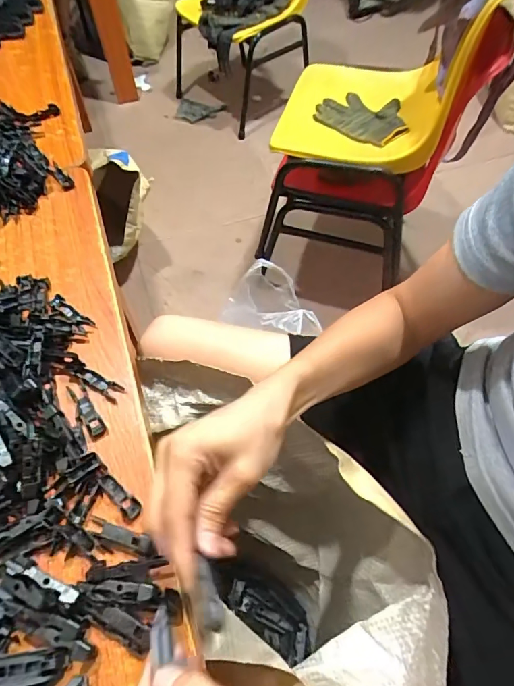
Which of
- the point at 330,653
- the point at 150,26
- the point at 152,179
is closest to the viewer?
the point at 330,653

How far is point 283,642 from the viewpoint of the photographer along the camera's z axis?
64.5 centimetres

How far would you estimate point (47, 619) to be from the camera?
28.5cm

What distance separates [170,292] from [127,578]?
39.29 inches

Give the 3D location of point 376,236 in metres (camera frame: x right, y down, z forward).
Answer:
(0.273, -0.244, 1.007)

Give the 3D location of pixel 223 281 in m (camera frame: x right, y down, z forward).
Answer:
(-0.096, -0.178, 1.268)

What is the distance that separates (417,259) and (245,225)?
2.829 ft

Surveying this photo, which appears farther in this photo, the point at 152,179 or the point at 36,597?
the point at 152,179

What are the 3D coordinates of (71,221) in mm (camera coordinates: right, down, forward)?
(-207, -135, 490)

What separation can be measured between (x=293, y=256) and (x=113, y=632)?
42.78 inches

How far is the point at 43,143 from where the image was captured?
1.854ft

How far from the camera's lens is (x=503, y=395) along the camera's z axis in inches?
14.47

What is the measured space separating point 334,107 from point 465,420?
878 mm

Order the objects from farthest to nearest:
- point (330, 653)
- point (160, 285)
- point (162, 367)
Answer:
point (160, 285)
point (162, 367)
point (330, 653)

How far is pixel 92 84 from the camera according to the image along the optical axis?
1.773 meters

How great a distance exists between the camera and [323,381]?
1.125 ft

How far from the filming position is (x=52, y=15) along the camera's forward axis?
76.3 centimetres

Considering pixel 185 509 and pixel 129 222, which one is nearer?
pixel 185 509

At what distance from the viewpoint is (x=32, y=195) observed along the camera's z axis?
0.505m

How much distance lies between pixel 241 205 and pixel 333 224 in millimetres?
496

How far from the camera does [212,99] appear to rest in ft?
5.890

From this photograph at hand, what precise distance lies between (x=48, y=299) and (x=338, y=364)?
0.939ft
